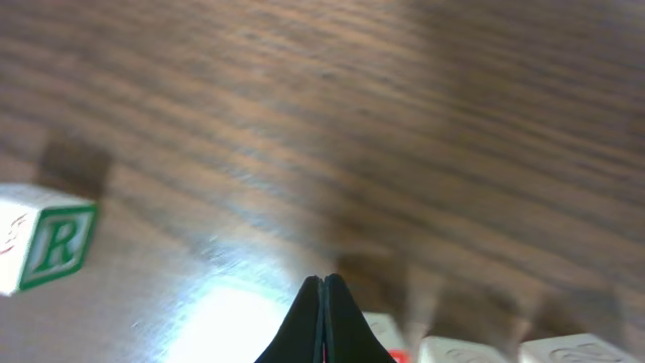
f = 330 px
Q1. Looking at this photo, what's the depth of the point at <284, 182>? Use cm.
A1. 13.6 centimeters.

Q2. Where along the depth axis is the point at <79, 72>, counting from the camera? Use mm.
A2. 138 millimeters.

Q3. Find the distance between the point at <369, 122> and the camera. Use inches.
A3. 5.3 inches.

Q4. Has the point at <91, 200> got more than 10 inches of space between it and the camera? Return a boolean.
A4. False

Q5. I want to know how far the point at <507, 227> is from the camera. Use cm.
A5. 13.4 centimeters.

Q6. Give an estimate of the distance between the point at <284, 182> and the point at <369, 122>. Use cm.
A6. 4.3 centimeters.

